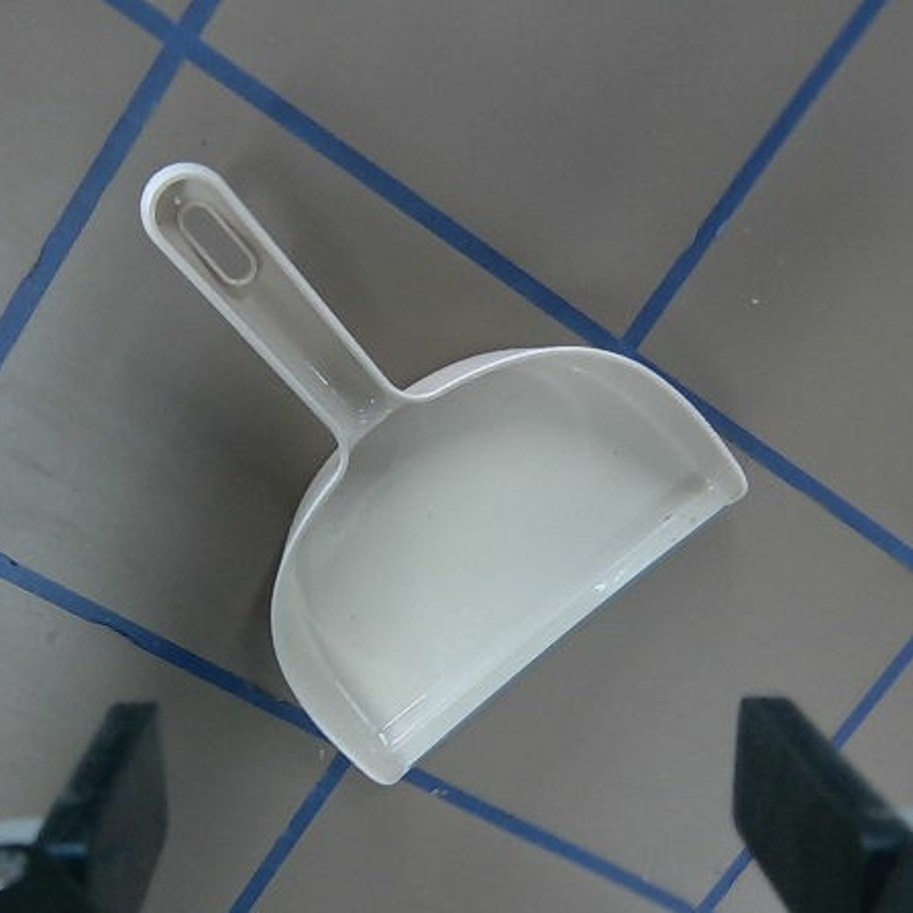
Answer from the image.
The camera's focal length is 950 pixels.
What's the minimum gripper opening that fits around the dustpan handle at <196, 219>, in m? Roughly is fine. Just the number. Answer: 0.03
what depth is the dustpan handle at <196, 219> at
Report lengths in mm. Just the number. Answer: 395
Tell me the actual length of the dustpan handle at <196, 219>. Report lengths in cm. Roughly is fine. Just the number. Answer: 14
